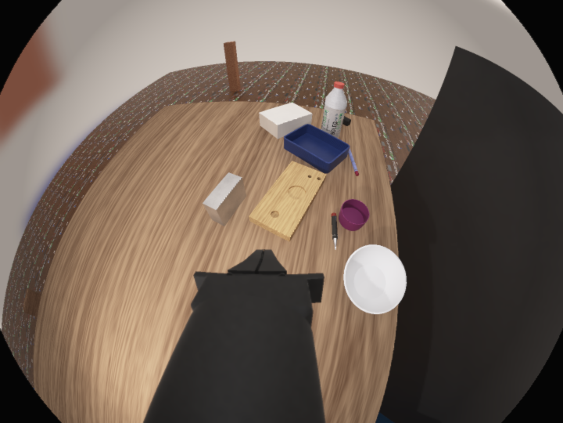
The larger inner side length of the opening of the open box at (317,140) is 156 millimeters.
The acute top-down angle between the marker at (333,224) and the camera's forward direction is 5°.
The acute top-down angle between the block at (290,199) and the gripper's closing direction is 60°.
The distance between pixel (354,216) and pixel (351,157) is 202 millimeters.
